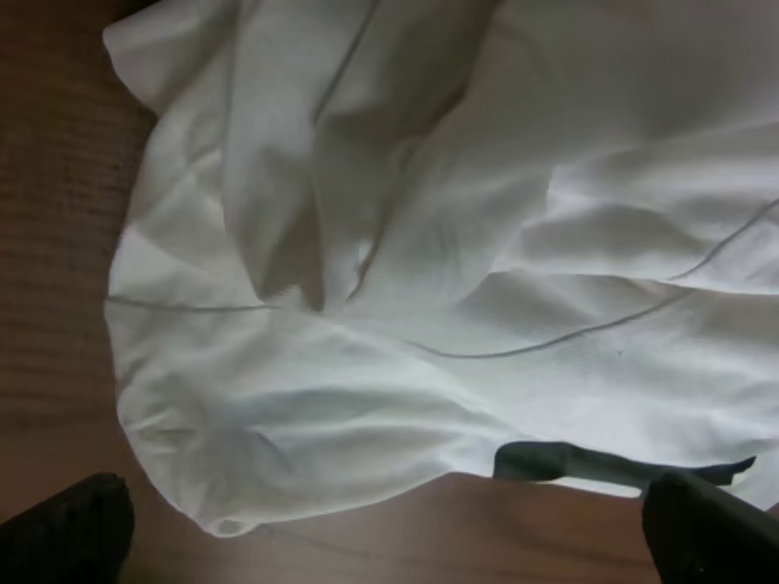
Report the horizontal and vertical correction that brings the gripper in line with the white garment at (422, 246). Report lengths in centimeters. Use a full sentence.
Answer:
Aiming the tool tip at the white garment without moving forward requires 0.5 centimetres right and 4.7 centimetres up.
